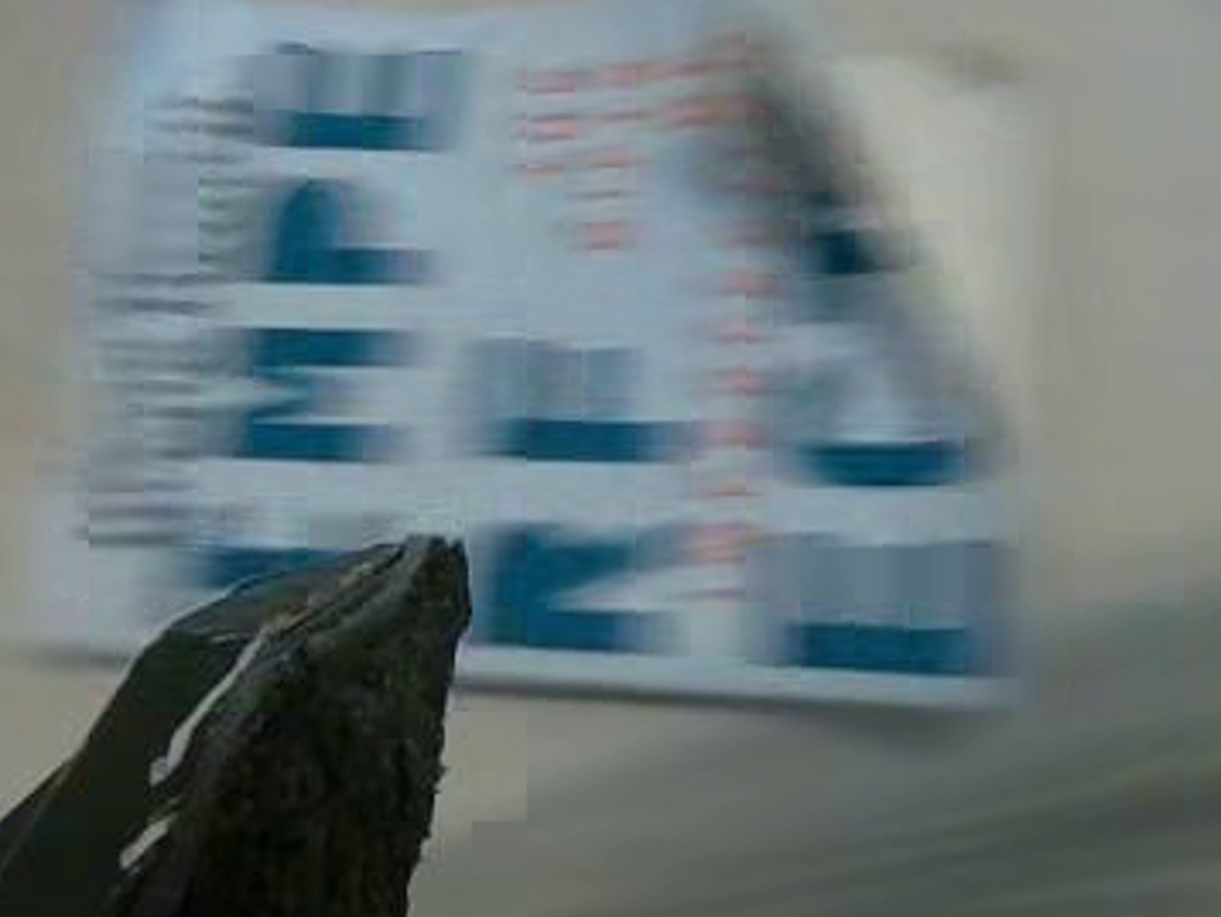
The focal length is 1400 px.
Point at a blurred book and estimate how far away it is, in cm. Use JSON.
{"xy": [538, 354], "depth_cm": 27.0}
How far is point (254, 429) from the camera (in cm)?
27.6
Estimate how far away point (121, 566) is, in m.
0.277
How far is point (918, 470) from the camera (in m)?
0.249
